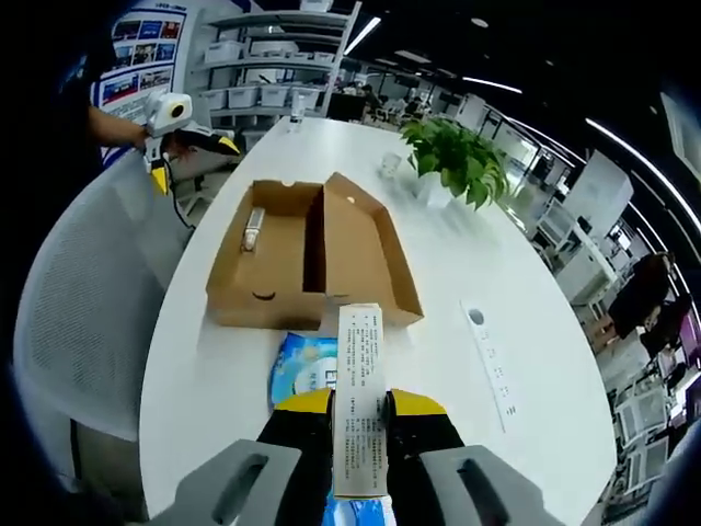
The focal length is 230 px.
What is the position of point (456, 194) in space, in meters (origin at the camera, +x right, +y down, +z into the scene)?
(0.290, -0.265, 0.624)

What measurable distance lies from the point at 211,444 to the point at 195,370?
0.343 feet

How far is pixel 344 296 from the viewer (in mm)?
269

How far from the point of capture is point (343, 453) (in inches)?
3.46

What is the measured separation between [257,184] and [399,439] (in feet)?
1.624

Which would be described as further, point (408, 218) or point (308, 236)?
point (408, 218)

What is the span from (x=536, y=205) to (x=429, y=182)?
4.829 meters

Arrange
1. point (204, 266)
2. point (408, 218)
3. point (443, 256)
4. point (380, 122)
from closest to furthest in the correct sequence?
1. point (204, 266)
2. point (443, 256)
3. point (408, 218)
4. point (380, 122)

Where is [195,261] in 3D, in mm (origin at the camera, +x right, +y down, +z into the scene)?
(-311, -39, 355)

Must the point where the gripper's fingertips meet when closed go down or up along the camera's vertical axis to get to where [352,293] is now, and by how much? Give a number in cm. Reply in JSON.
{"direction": "up", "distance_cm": 4.0}

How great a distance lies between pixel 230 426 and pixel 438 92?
7354 mm

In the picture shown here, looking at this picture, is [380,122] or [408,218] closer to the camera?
[408,218]

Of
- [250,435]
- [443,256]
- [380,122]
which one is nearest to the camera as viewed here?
[250,435]

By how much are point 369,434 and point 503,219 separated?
1.115 metres

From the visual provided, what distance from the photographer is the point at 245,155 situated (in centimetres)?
212.6

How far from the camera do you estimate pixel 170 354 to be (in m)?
0.240

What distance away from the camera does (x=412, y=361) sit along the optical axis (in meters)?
0.347

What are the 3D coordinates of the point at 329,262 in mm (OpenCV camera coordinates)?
(-43, -26, 313)

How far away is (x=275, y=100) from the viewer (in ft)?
5.486

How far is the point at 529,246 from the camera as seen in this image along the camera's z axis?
2.711ft

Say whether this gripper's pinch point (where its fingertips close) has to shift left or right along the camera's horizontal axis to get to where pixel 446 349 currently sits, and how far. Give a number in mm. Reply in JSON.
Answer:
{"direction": "right", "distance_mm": 140}

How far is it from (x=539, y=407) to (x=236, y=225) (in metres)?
0.691

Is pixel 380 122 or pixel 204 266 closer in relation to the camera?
pixel 204 266

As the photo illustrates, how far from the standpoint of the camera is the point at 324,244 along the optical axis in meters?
0.333

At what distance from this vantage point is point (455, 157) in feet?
1.792

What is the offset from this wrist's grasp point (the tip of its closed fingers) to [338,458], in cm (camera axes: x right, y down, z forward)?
(-2.1, 2.8, -4.2)

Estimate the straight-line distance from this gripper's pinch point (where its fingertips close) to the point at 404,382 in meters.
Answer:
0.221
